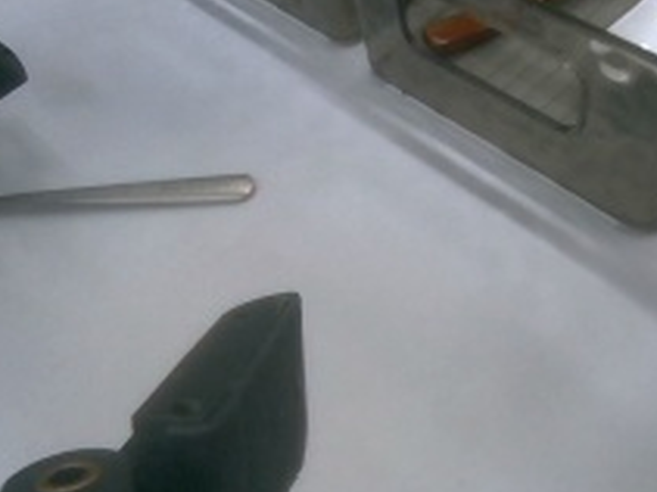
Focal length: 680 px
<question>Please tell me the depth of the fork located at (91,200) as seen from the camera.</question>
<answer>11.9 in from the camera.</answer>
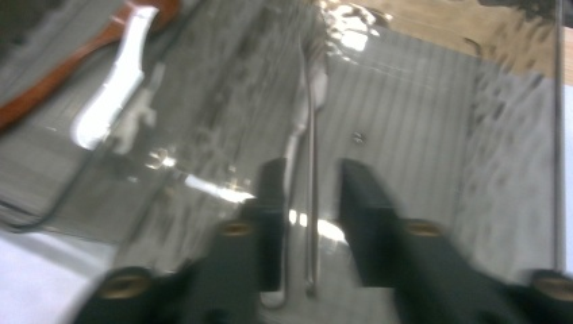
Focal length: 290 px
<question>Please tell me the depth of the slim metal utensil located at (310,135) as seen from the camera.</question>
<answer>8.2 in from the camera.</answer>
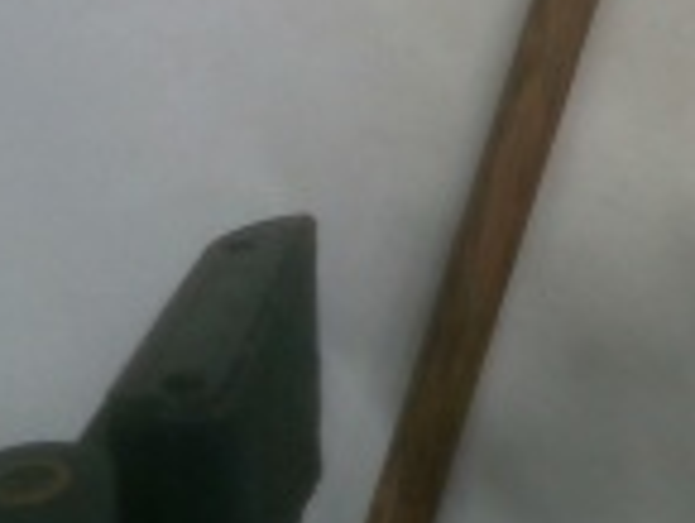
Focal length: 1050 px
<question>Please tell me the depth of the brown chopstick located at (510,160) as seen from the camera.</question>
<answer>4.5 in from the camera.</answer>
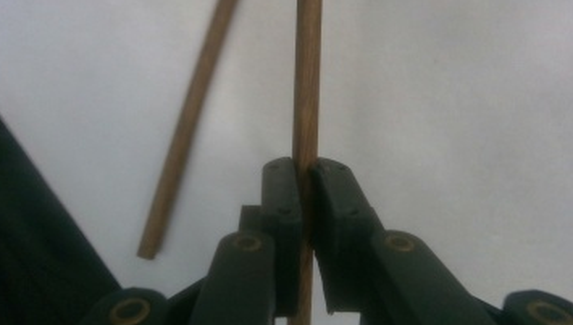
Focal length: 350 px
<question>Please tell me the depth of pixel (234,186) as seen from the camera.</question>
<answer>5.5 in from the camera.</answer>
